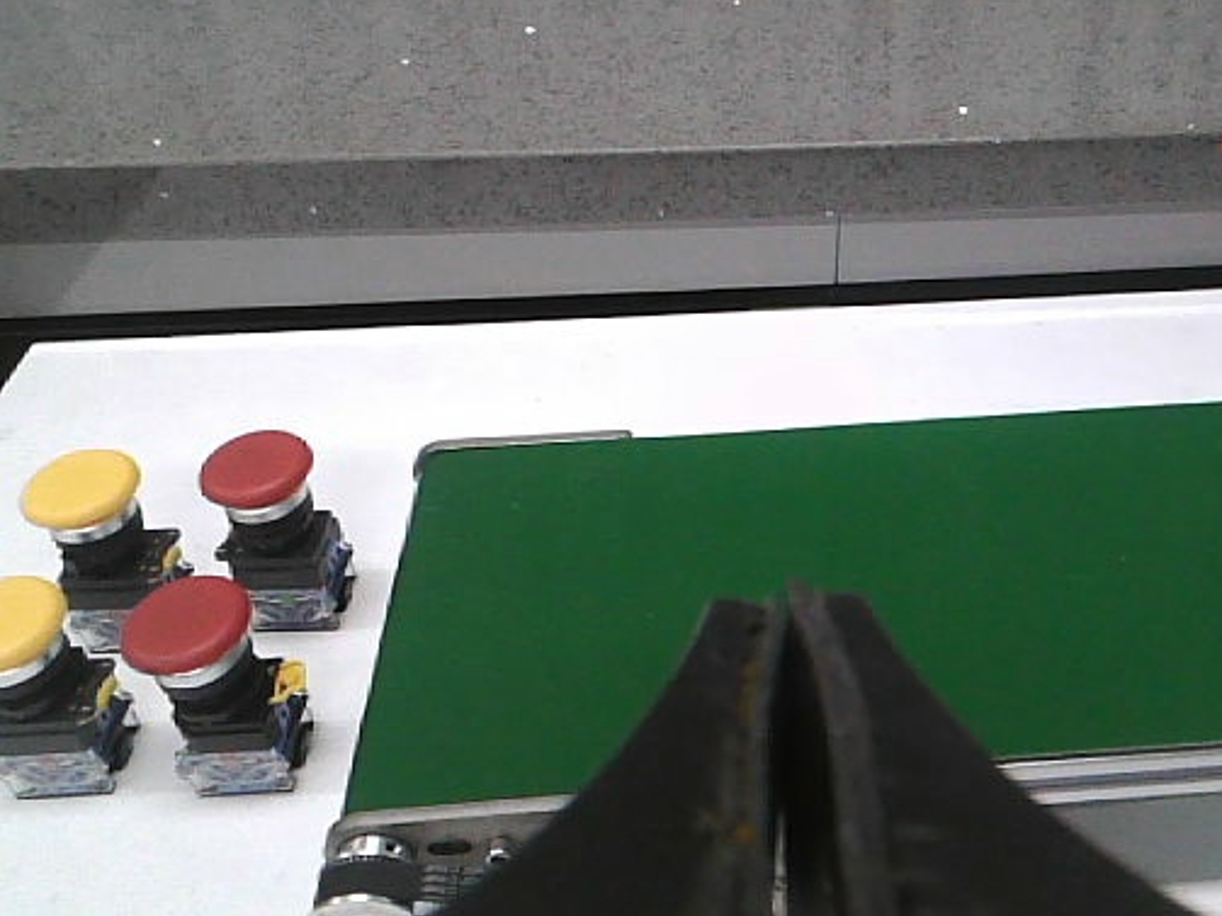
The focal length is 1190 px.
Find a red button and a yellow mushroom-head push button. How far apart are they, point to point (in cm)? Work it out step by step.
Red button: at (258, 467), depth ~ 42.3 cm
Yellow mushroom-head push button: at (81, 496), depth ~ 41.2 cm
Difference across the image ~ 5.6 cm
Depth difference = 42.3 - 41.2 = 1.1 cm
Total distance = sqrt(difference across the image**2 + depth difference**2) = sqrt(5.6**2 + 1.1**2) = 5.7 cm
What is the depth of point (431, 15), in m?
0.70
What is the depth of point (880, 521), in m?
0.41
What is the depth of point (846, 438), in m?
0.44
